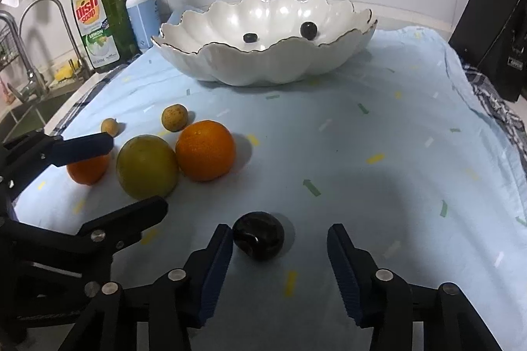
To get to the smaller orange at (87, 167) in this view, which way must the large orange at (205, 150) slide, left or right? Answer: Left
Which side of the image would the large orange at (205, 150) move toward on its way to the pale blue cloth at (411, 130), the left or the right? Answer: Right
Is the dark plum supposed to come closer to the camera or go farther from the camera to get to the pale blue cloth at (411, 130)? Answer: Farther
